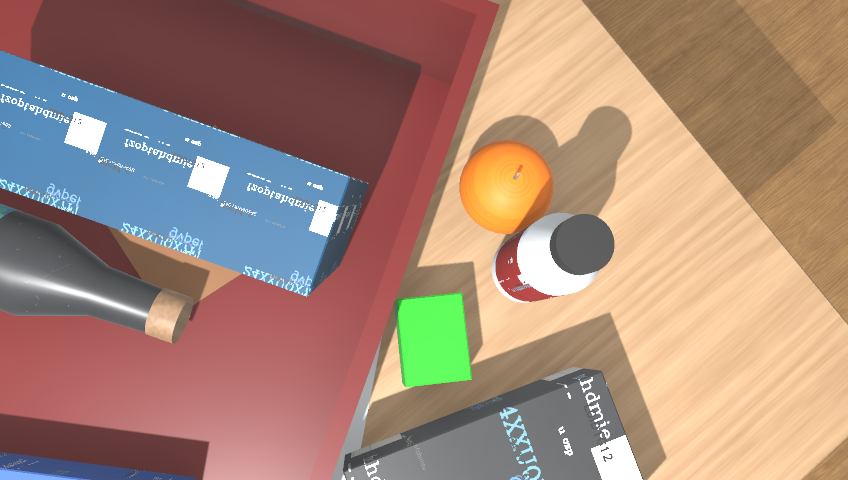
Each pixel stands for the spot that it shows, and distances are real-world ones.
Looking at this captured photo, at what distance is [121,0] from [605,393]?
1.347ft

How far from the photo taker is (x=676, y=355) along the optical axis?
0.526m

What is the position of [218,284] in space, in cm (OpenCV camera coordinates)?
(-13.5, 2.9, 50.2)

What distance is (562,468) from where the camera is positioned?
44.4 centimetres

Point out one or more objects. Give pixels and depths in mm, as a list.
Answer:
- block (432,339): 473 mm

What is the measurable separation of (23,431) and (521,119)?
0.386 metres

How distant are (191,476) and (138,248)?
15.1cm

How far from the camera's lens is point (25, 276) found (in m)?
0.439

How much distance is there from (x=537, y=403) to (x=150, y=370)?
0.247 metres

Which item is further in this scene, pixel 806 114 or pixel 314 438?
pixel 806 114

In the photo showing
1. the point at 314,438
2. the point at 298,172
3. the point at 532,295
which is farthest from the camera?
the point at 314,438

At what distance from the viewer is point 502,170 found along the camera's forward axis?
18.70 inches

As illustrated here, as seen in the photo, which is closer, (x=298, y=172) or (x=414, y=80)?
(x=298, y=172)

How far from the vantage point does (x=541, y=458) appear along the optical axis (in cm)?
44.4

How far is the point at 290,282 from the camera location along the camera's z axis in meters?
0.356

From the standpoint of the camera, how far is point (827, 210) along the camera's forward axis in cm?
153.2

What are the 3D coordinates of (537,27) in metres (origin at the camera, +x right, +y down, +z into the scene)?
(0.081, -0.153, 0.549)

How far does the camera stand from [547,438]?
446 millimetres
